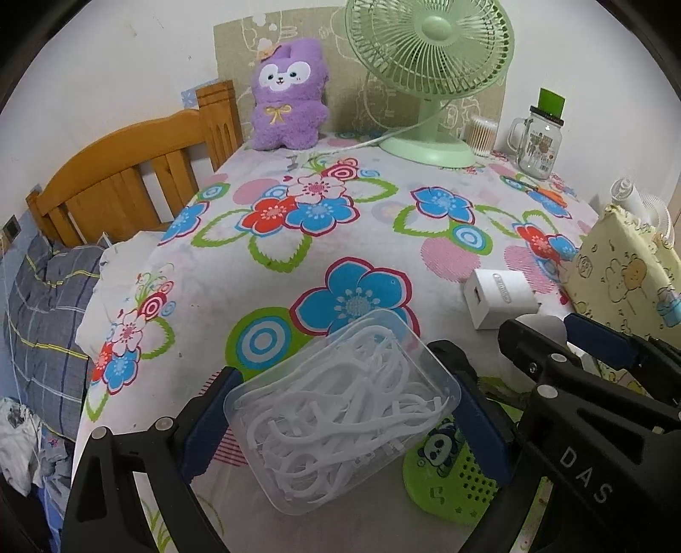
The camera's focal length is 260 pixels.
Ranking point x=241, y=168 and point x=262, y=361 by distance from the camera, which comes out farther? Answer: point x=241, y=168
Ranking the floral tablecloth at x=298, y=298 and point x=534, y=143 by distance from the camera, which comes out farther? Answer: point x=534, y=143
Ranking point x=261, y=176 and point x=291, y=155 by distance from the camera, which comes out farther? Answer: point x=291, y=155
